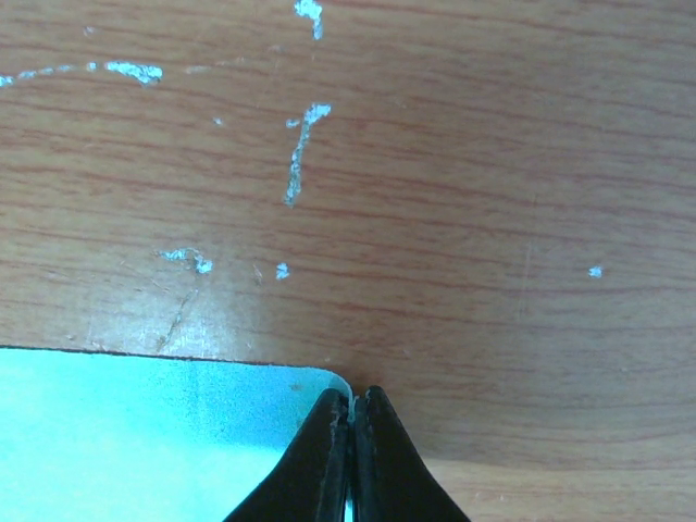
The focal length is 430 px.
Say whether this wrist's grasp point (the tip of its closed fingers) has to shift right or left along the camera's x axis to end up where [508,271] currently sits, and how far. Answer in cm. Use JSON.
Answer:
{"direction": "right", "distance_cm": 3.1}

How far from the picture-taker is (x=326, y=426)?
2.90 inches

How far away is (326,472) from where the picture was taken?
61mm

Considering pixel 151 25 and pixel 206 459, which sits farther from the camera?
pixel 206 459

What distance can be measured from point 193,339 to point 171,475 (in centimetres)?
3.7

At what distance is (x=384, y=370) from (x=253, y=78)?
2.57 inches

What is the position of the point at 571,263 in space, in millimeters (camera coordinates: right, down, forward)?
(45, 1, 86)

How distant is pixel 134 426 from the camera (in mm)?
99

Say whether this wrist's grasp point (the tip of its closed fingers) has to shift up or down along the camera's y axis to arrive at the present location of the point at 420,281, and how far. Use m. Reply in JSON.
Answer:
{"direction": "up", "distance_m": 0.028}

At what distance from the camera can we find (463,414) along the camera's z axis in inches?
3.77

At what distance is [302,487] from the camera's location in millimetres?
56

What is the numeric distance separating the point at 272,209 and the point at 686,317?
8.9 centimetres

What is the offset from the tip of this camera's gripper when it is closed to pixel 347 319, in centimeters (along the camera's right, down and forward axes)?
(-0.2, -2.0, -0.5)

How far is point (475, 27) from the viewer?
0.076 meters

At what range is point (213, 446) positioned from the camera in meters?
0.099

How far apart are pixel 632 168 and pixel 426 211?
0.040m

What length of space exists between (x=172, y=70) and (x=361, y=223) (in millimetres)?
46

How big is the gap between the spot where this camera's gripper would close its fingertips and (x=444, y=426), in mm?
21

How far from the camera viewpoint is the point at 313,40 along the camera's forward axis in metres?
0.077

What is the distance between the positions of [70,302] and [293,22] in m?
0.075

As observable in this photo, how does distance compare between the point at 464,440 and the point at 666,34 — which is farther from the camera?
the point at 464,440

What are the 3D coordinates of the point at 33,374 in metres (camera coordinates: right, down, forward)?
(-0.072, 0.027, 0.096)

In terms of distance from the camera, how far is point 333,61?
3.07 inches

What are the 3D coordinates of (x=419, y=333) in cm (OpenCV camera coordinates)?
(1.5, 1.6, 9.1)
